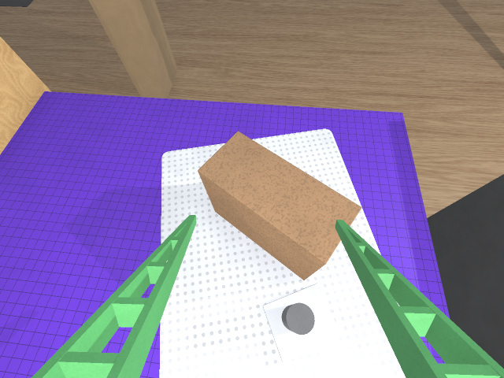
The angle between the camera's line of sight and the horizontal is 63 degrees.
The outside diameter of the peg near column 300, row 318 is 3 cm.
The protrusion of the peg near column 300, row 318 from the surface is 5 cm.
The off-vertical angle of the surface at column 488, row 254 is 0 degrees.
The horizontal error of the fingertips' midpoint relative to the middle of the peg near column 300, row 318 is 7 cm.
